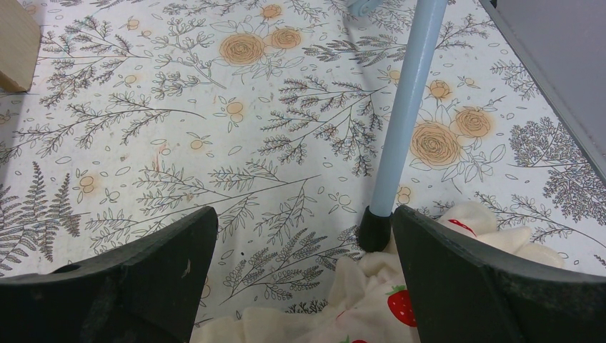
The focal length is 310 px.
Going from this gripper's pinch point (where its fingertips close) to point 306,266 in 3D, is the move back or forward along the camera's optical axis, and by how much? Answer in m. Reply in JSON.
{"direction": "forward", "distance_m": 0.044}

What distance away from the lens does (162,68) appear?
0.854ft

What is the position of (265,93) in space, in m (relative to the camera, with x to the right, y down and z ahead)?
(-0.033, -0.067, 0.252)

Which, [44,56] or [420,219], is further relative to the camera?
[44,56]

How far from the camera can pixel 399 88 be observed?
0.157m

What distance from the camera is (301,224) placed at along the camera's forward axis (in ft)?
0.672

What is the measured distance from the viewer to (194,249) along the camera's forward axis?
0.120 metres

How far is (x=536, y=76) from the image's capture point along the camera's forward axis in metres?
0.268

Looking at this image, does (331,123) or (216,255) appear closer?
(216,255)

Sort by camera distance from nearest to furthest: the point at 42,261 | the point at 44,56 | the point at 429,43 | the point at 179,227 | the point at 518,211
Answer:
the point at 179,227, the point at 429,43, the point at 42,261, the point at 518,211, the point at 44,56

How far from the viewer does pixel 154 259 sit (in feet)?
0.292

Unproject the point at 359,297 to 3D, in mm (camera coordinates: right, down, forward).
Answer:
(27, 61, 152)

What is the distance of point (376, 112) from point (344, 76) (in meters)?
0.044

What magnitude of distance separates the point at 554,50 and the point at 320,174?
0.279 meters

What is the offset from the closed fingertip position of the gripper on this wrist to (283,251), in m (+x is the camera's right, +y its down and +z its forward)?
(-0.014, 0.030, 0.048)

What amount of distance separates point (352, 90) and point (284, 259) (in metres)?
0.147

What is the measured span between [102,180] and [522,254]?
26.9 centimetres

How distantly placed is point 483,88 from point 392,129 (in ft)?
0.496

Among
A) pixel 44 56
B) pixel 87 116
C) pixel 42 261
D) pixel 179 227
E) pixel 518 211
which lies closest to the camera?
pixel 179 227

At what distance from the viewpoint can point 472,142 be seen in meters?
0.237

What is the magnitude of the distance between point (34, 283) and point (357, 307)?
0.124m

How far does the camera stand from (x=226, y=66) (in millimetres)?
264

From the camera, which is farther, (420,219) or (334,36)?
(334,36)

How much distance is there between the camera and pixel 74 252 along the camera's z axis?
192mm

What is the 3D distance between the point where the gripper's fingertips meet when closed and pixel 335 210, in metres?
0.064

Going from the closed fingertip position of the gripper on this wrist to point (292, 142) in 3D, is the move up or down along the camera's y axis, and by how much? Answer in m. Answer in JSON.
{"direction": "up", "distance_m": 0.043}

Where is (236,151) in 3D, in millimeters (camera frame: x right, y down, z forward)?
(-51, -17, 228)
